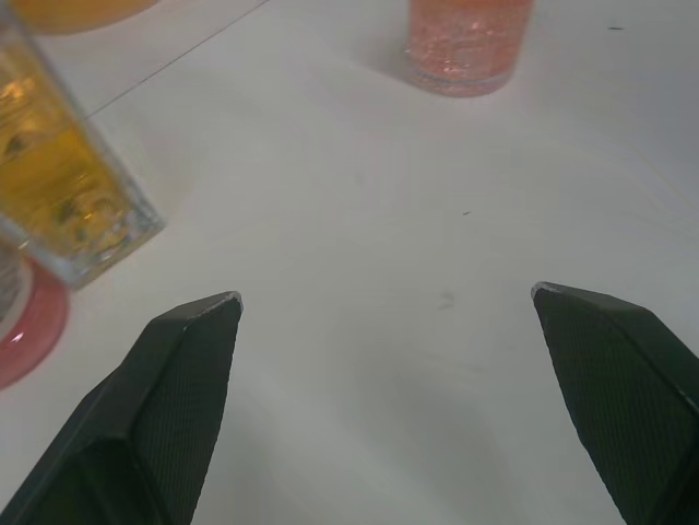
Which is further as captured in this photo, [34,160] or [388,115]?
[388,115]

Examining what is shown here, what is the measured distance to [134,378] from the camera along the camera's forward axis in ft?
0.206

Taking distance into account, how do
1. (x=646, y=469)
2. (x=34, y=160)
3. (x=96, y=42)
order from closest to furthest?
(x=646, y=469), (x=34, y=160), (x=96, y=42)

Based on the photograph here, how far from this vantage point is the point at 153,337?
0.071 meters

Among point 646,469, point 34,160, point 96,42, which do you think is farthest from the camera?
point 96,42

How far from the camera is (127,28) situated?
0.353 metres

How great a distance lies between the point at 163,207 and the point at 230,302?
0.168 meters

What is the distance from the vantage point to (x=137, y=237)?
8.39 inches

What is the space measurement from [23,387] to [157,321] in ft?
0.541

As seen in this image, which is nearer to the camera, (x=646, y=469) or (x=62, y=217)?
(x=646, y=469)

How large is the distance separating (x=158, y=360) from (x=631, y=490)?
0.252 feet

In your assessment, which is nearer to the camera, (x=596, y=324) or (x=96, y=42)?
(x=596, y=324)

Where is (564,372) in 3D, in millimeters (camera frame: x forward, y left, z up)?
(89, -44, -23)

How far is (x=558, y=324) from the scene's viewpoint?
88 millimetres

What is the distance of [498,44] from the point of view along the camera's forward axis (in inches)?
8.96

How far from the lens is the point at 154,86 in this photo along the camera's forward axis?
30.5 cm

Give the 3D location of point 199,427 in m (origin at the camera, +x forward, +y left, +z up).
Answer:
(0.074, 0.026, -0.029)

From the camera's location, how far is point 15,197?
16.3cm

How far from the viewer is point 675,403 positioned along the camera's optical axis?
0.059 metres

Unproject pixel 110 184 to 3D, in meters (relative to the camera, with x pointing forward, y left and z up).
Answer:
(0.200, 0.112, 0.035)

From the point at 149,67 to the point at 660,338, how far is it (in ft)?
1.174

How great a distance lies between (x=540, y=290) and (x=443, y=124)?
178 mm

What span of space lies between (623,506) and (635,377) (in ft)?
0.072
